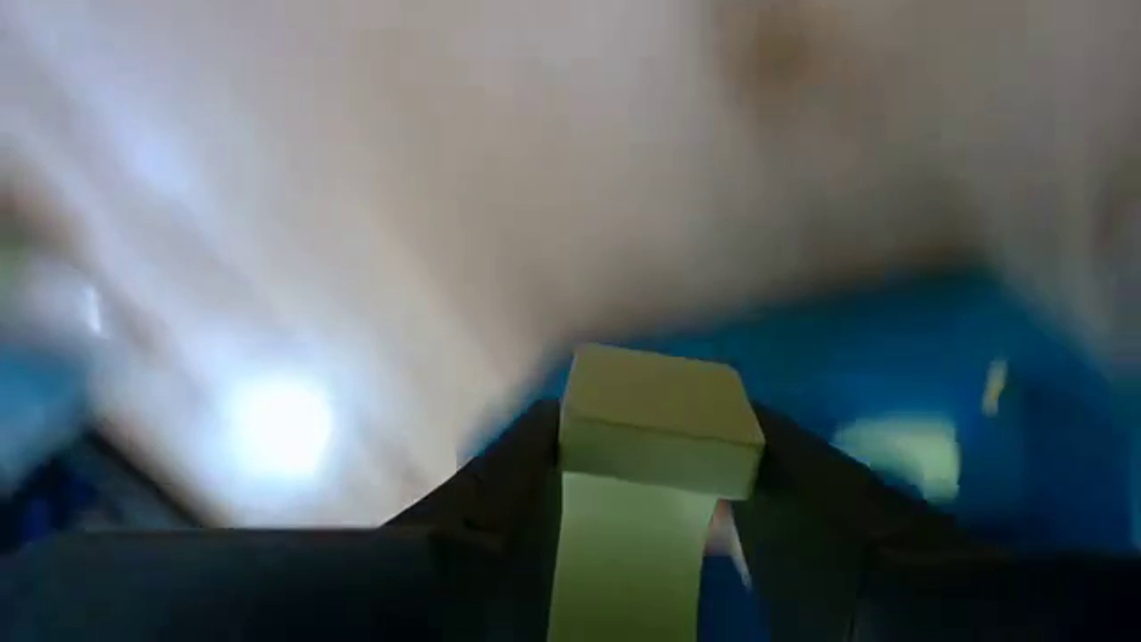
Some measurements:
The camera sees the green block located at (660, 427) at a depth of 8.4 cm.
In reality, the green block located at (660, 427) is 2.9 cm wide.
